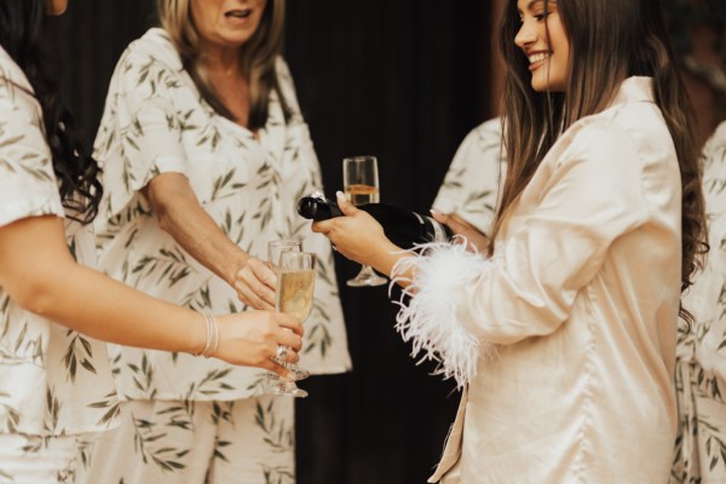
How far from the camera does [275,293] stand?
250 cm

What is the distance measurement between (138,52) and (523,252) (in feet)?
4.69

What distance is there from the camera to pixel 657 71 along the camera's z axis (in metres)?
2.21

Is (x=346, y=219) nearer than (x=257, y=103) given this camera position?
Yes

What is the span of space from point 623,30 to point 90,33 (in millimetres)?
2424

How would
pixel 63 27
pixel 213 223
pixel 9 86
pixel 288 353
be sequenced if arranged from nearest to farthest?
pixel 9 86, pixel 288 353, pixel 213 223, pixel 63 27

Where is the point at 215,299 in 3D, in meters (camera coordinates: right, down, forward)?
(-0.39, 0.15, 3.05)

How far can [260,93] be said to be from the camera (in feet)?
10.7

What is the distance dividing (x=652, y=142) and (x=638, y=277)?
0.81 feet

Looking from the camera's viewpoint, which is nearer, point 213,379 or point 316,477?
point 213,379

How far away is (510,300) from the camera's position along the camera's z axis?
81.6 inches

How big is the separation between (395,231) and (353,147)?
6.25ft

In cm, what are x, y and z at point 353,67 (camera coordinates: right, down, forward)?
(-4, -68, 444)

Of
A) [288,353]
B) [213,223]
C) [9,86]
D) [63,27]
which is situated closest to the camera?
[9,86]

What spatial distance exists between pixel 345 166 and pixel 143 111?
1.78 ft

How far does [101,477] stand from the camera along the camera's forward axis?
3.01m

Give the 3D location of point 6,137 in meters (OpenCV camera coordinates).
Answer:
(-0.56, -0.17, 1.82)

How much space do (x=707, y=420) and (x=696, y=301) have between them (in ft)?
1.08

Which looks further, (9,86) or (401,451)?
(401,451)

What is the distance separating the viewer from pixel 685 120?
88.7 inches

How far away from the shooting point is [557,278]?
2.03 metres

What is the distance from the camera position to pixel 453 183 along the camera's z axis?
3594 millimetres

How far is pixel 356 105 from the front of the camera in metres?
4.47
